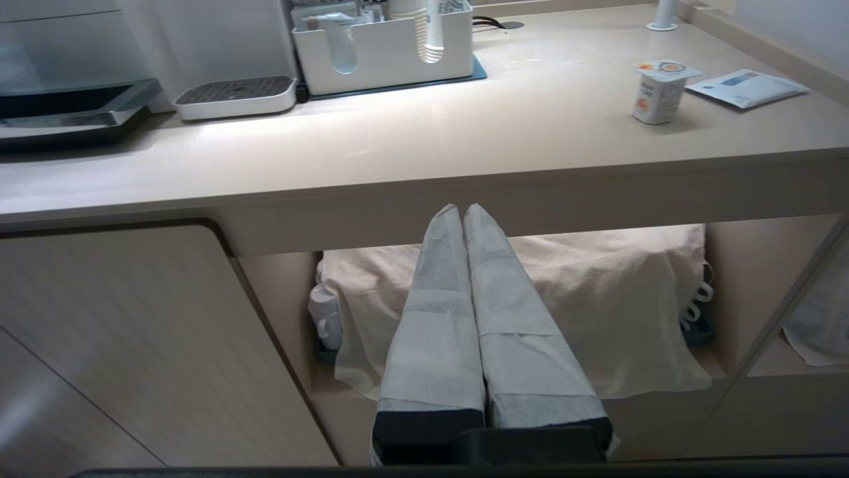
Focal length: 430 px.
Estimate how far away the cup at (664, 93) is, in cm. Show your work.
Real span ≈ 5.8 cm
Opposite edges: (640, 79), (680, 102)
Span in pixels = √((680 − 640)² + (102 − 79)²) = 46 px
Distance = focal length × real span / span in pixels = 430 × 5.8 / 46 = 54.2 cm
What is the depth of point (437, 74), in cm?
72.0
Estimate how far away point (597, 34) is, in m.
0.861
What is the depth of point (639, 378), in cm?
81.8
